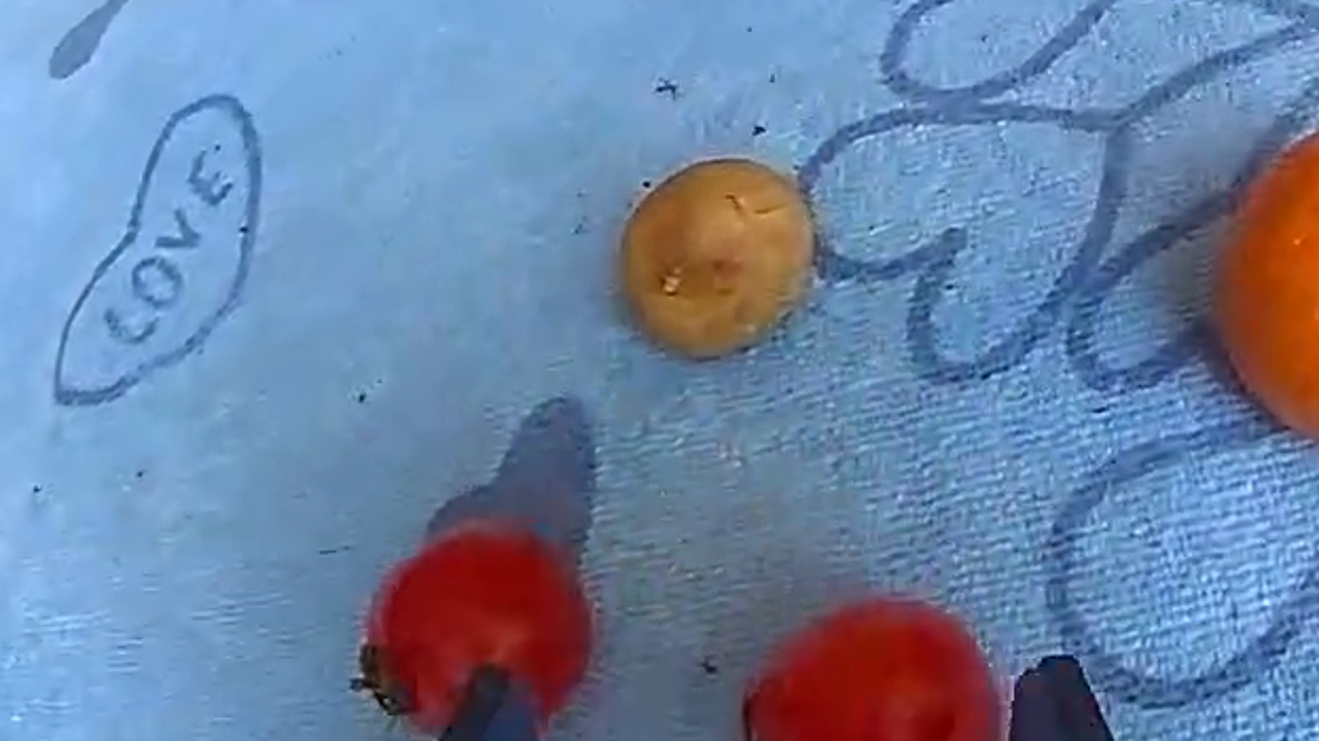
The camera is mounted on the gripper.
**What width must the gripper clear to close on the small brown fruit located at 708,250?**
28 mm

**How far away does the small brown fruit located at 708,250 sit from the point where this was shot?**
177 mm

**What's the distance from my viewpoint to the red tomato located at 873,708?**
134 mm

